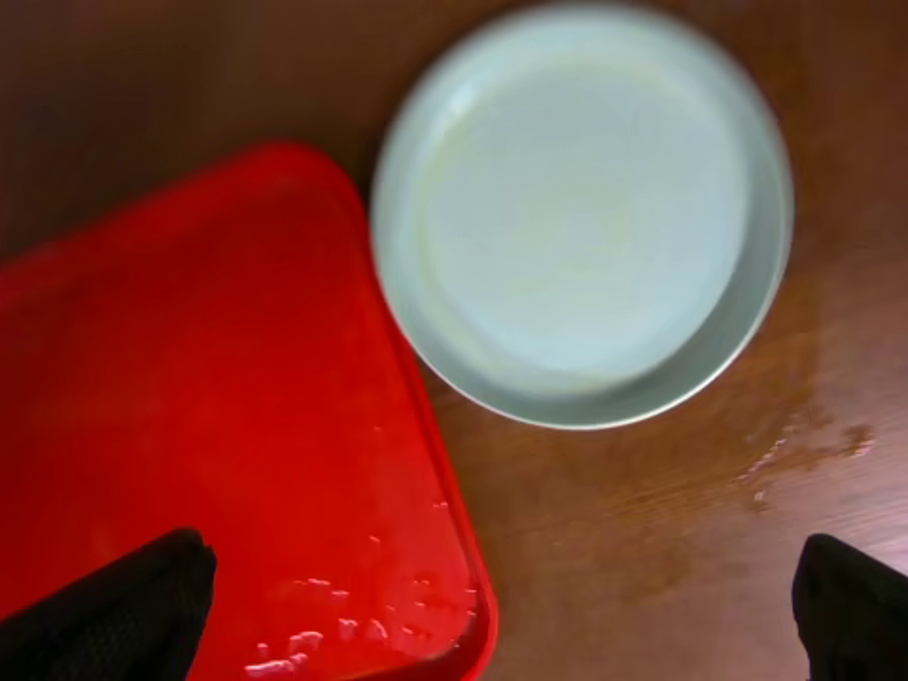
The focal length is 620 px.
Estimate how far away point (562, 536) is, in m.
0.31
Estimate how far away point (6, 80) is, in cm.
38.0
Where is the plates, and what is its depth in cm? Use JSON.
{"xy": [583, 209], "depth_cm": 30.1}
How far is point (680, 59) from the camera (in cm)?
27.3
